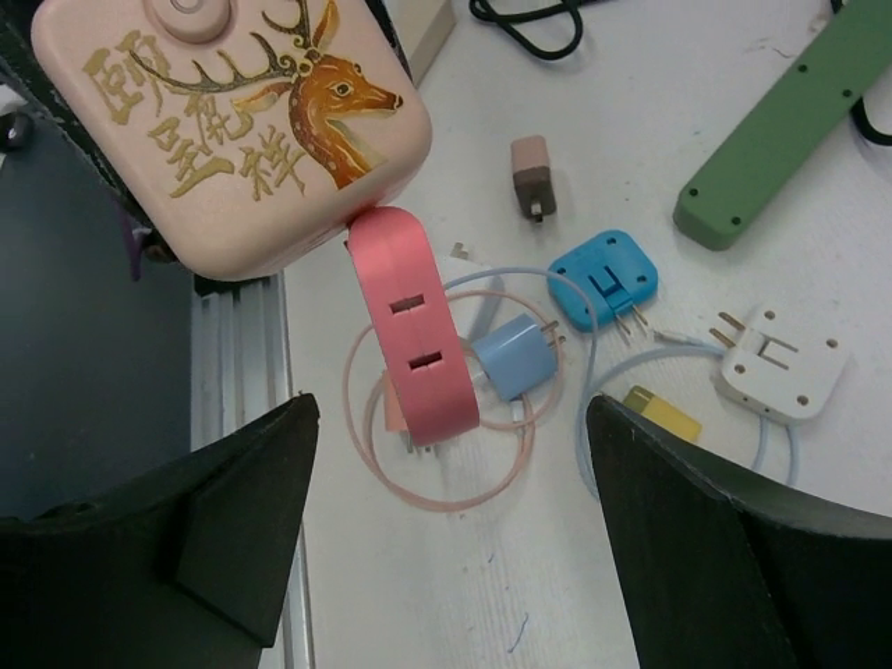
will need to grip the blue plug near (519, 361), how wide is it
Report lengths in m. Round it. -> 0.04 meters
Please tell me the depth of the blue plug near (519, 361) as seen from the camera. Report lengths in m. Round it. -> 0.34 meters
